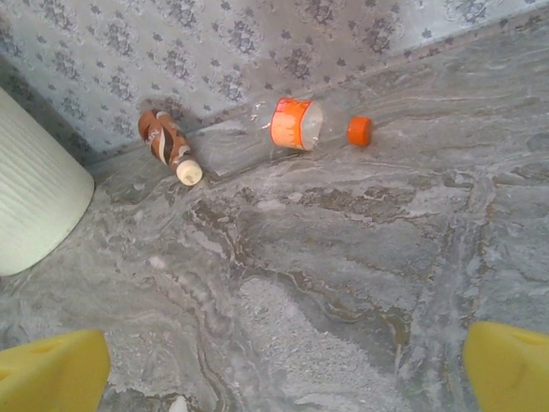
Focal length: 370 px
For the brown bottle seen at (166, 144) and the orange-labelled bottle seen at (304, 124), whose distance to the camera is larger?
the brown bottle
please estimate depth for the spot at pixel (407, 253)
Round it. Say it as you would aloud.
thirty-one centimetres
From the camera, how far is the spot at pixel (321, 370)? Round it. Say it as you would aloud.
twenty-eight centimetres
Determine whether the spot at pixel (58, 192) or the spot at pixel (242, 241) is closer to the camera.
the spot at pixel (242, 241)
